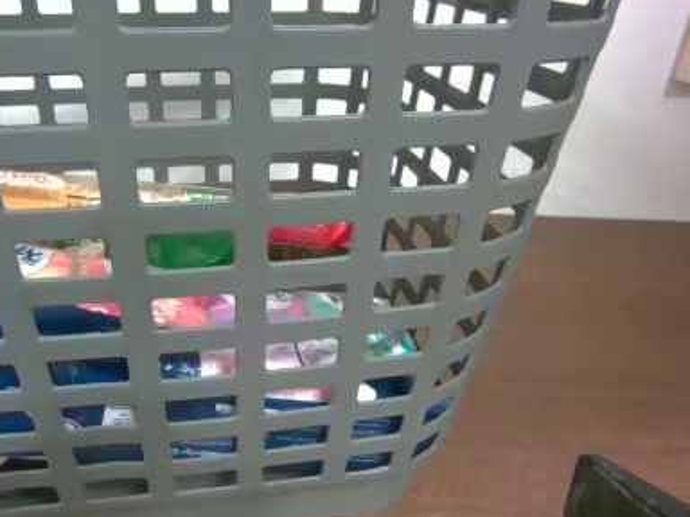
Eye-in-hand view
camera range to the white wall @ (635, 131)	24 in
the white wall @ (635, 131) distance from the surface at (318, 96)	14 in
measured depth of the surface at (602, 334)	18 in
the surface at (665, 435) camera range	14 in
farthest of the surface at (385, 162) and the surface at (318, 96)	the surface at (318, 96)
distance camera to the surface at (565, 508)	4 in
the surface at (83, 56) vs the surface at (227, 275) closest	the surface at (83, 56)
